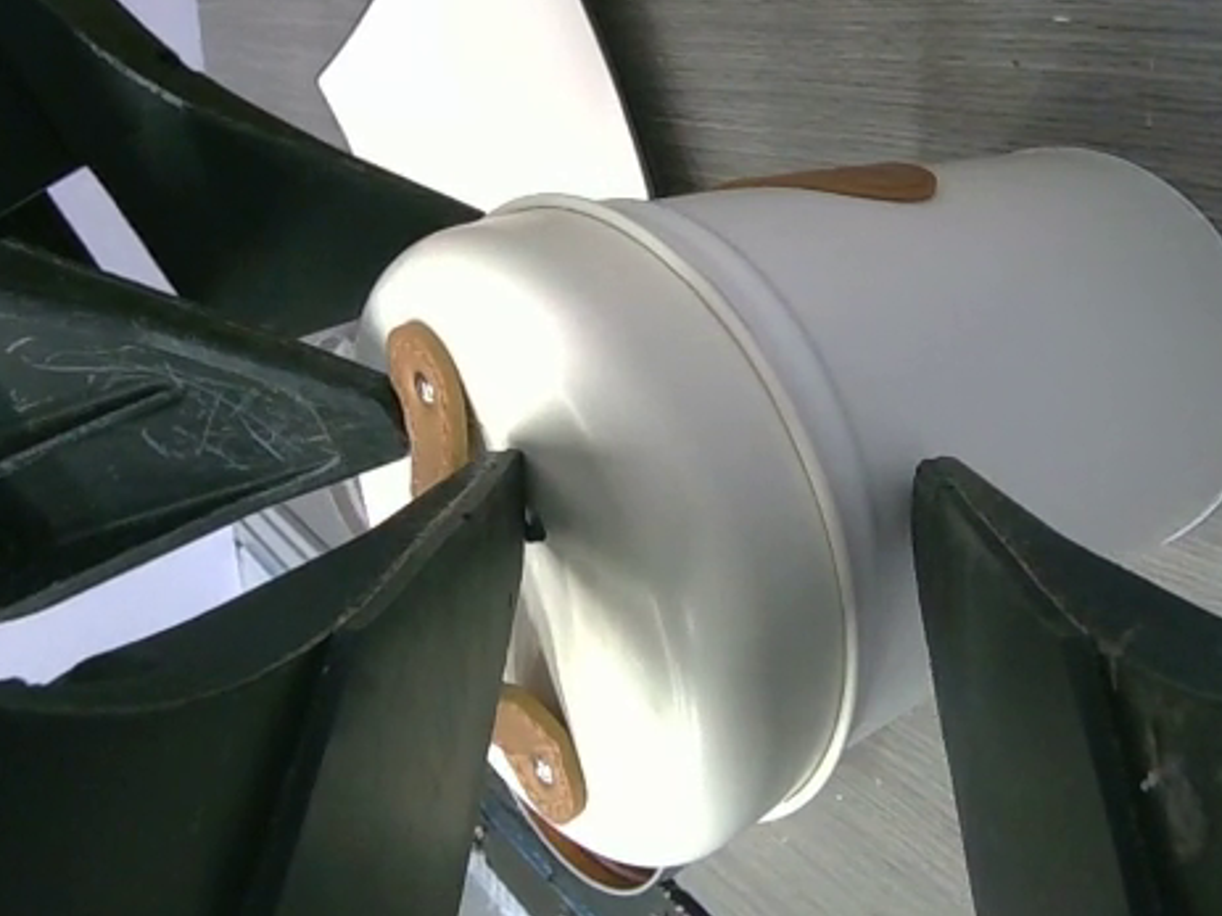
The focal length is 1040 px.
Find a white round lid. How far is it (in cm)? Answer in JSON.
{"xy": [682, 619], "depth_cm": 13.3}
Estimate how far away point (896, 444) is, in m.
0.150
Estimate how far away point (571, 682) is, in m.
0.153
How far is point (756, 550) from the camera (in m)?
0.134
